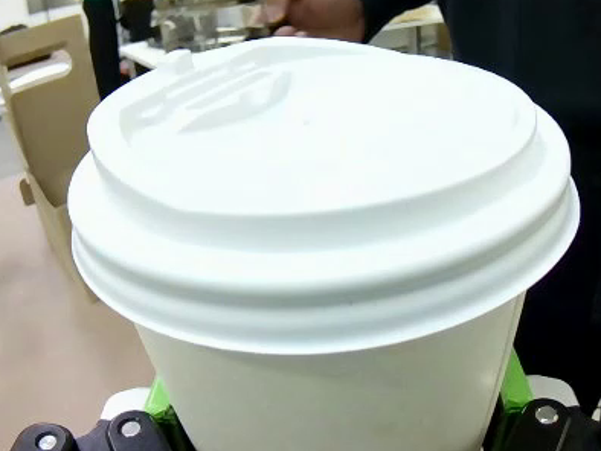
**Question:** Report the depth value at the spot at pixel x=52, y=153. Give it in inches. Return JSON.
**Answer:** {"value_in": 18.7}

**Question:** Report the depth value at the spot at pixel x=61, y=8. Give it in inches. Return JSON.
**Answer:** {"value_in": 213.9}

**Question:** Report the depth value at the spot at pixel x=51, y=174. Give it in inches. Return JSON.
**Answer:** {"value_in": 19.0}

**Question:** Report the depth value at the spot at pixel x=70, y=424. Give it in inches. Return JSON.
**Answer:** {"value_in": 12.7}

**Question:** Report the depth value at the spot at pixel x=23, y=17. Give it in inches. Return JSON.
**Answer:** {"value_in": 206.5}

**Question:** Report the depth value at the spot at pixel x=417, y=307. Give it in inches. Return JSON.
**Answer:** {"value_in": 2.5}

